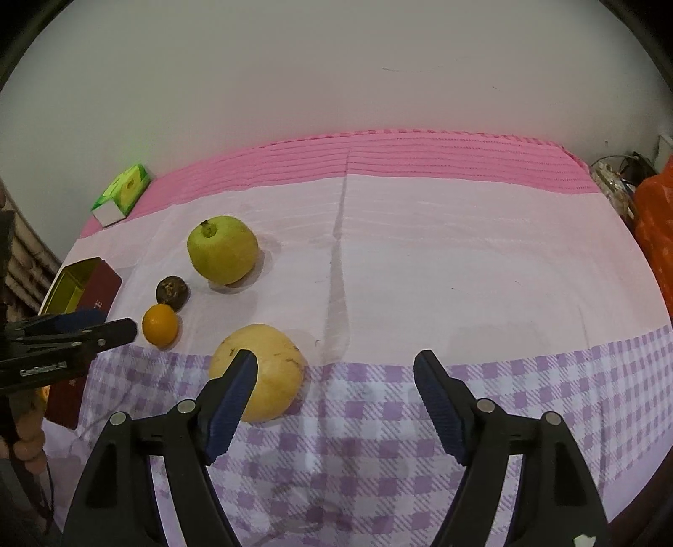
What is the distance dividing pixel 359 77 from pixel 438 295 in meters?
0.360

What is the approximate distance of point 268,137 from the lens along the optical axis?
0.408m

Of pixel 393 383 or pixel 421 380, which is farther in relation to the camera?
pixel 393 383

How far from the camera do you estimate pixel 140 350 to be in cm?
20.7

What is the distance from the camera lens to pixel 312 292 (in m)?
0.222

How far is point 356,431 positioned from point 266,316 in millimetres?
120

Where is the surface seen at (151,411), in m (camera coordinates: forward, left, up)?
(0.170, 0.166, -0.113)

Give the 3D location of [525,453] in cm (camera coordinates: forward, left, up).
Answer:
(5.3, -6.2, -5.5)

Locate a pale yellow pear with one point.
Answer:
(261, 370)

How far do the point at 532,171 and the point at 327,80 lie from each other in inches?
14.12

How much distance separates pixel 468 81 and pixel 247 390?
0.498 m

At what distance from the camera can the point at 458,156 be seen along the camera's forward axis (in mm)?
325

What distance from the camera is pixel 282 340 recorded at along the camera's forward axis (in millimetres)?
162

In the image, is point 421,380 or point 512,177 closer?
point 421,380

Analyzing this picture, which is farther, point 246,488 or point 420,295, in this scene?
point 420,295

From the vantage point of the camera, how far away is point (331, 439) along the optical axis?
0.476 ft

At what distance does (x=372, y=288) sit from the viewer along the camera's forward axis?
212mm

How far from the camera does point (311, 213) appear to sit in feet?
0.932
